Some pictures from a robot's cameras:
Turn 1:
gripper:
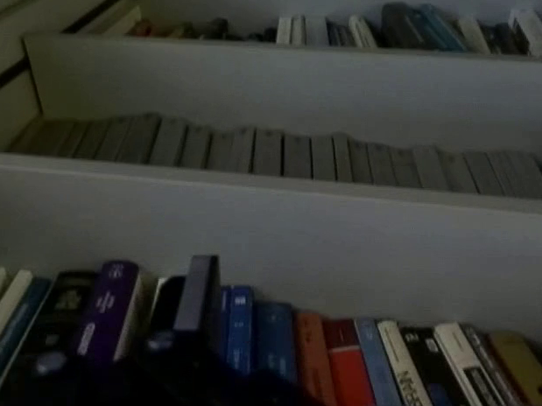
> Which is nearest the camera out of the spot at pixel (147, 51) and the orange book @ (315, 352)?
The orange book @ (315, 352)
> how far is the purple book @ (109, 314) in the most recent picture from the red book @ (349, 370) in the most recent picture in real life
9.5 inches
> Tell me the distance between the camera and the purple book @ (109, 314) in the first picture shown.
22.9 inches
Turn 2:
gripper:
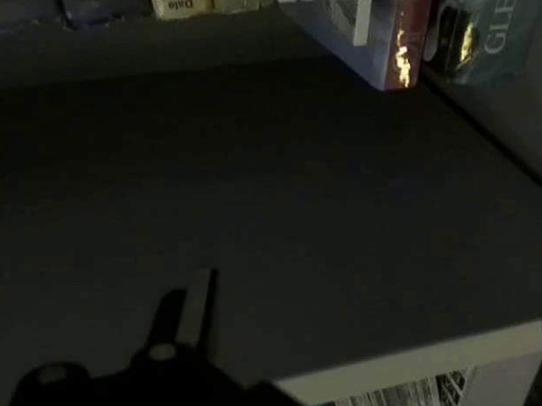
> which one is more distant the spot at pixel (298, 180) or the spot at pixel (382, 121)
The spot at pixel (382, 121)
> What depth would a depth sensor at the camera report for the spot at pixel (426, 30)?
10.2 inches
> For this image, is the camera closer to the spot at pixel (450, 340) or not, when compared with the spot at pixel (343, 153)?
Yes
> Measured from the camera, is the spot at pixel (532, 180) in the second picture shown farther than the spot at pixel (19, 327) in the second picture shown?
Yes
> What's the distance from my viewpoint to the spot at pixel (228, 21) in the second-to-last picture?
46.0 inches
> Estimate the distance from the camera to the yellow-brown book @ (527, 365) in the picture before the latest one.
23.2 inches
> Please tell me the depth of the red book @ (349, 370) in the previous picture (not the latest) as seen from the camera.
23.1 inches
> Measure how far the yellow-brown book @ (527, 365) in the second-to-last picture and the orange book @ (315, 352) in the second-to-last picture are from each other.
8.2 inches
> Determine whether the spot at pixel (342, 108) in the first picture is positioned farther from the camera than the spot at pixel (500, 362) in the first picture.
Yes
